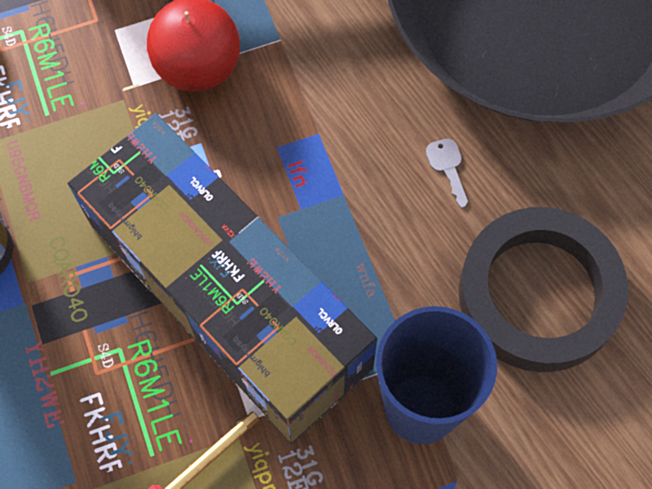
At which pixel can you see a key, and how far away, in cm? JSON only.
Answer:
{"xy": [447, 165], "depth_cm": 77.3}

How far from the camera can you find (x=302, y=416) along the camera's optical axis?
2.170 feet

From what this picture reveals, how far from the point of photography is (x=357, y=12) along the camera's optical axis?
0.82 metres

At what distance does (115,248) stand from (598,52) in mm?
381

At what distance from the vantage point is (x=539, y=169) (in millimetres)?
775

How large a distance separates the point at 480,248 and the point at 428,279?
4.3 centimetres

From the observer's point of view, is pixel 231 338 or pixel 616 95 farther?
pixel 616 95

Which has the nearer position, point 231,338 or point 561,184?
point 231,338

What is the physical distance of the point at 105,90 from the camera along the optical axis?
31.49 inches

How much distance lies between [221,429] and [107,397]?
7.9 cm

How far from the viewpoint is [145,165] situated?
0.69 meters

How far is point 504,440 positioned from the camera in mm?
705

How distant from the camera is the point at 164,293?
686mm

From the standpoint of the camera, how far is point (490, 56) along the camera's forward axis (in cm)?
80.4

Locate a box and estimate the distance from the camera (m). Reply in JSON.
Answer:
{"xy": [226, 277], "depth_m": 0.665}

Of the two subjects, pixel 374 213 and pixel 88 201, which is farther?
pixel 374 213

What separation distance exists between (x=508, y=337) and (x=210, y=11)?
30.4 cm

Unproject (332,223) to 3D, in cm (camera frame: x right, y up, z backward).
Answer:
(0.5, 1.5, -76.0)

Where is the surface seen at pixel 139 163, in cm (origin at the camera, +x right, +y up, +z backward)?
(-11.9, 5.2, -69.4)
